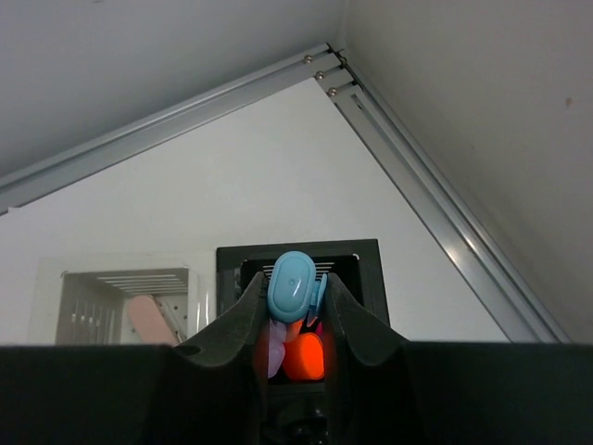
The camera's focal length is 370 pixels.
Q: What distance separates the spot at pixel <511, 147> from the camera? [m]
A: 0.356 m
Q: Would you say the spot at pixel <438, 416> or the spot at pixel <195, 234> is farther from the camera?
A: the spot at pixel <195, 234>
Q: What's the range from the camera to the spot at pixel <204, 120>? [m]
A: 0.419 m
